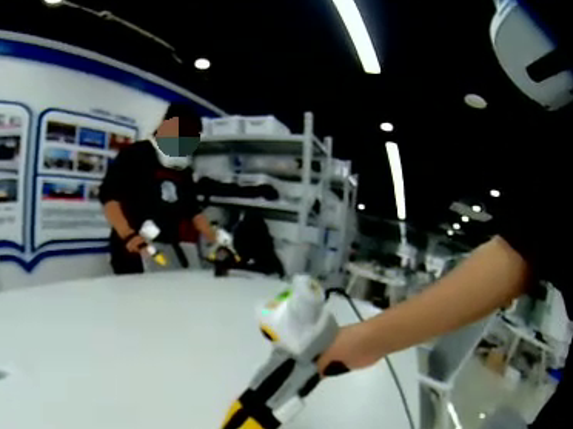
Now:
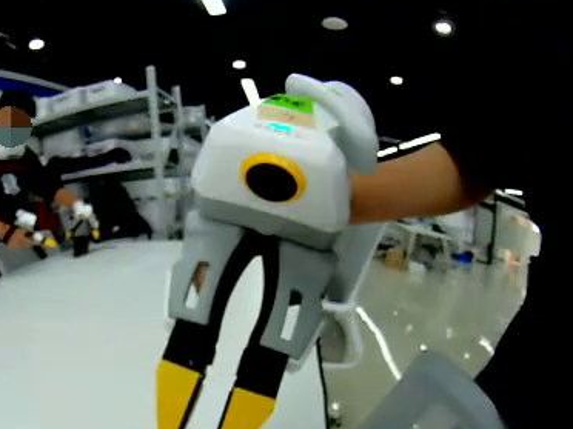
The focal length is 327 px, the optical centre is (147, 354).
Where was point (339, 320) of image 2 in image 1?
[435, 398]
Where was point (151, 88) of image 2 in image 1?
[307, 134]
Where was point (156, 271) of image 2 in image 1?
hidden
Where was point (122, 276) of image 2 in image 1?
[259, 304]
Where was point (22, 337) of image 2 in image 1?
[171, 327]
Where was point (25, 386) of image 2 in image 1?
[177, 365]
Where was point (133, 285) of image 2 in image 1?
hidden
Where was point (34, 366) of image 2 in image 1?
[185, 353]
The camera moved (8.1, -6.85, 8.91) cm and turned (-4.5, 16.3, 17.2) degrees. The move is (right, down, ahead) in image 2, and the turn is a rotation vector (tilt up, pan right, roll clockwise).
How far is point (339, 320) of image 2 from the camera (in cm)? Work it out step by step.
Same point in image 1: (435, 398)
Lens distortion: too large to triangulate
Depth ≈ 113.8 cm
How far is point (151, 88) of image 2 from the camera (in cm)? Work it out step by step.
Same point in image 1: (307, 134)
Lens distortion: too large to triangulate
Depth ≈ 160.3 cm
